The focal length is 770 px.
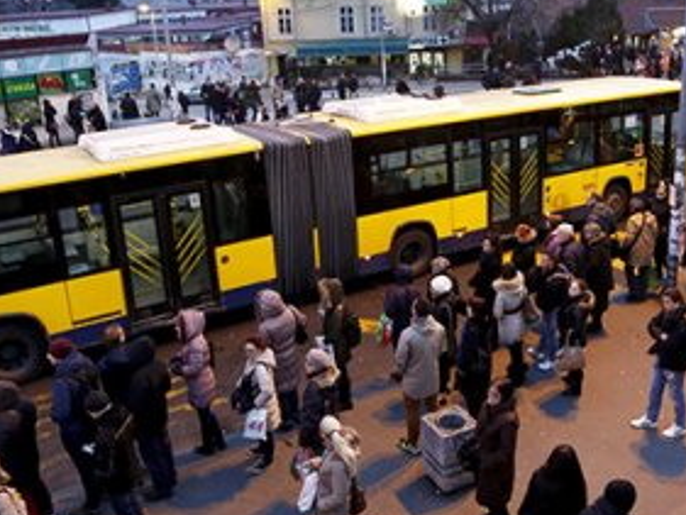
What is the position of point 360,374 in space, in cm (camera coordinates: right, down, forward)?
(25, 154, 1046)

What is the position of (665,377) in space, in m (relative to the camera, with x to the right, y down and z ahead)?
(3.54, 1.30, 8.39)

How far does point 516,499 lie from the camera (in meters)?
7.87

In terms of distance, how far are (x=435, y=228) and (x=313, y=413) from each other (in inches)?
243

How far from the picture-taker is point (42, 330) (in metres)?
10.6

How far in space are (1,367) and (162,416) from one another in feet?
13.6

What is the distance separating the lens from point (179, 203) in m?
11.0

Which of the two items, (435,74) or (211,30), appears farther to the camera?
(211,30)

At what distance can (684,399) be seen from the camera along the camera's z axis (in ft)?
28.4

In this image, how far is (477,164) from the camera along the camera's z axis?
43.2ft

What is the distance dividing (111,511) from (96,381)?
161 centimetres

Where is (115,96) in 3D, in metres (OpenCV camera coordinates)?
(-9.22, -6.64, 31.37)

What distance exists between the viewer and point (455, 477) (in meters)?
7.88

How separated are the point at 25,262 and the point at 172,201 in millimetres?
2038

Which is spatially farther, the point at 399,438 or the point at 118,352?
the point at 399,438

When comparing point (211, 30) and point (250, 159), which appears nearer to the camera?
point (250, 159)

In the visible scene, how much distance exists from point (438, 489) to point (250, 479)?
200 centimetres

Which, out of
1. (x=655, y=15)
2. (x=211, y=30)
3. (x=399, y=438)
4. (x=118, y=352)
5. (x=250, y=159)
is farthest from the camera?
(x=211, y=30)

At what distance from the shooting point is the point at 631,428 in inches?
344

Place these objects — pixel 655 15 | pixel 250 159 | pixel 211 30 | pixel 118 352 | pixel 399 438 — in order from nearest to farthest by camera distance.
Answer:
pixel 118 352, pixel 399 438, pixel 250 159, pixel 655 15, pixel 211 30

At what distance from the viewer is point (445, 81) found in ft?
141

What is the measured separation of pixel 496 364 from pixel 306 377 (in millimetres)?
3317

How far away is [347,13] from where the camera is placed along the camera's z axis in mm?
44900
